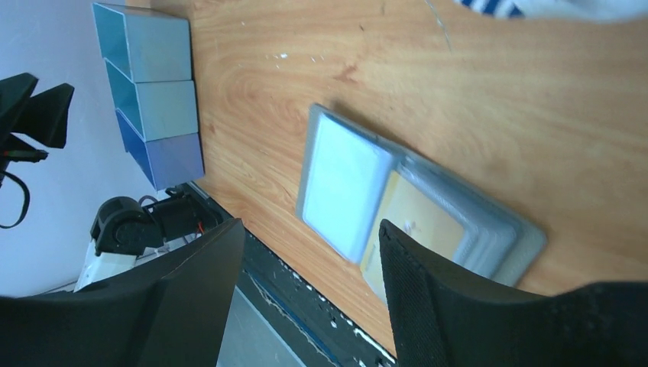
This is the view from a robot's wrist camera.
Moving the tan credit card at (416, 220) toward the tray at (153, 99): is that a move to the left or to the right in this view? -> left
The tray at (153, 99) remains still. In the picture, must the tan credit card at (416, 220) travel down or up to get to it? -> up
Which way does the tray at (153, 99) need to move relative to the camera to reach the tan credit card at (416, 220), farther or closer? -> closer
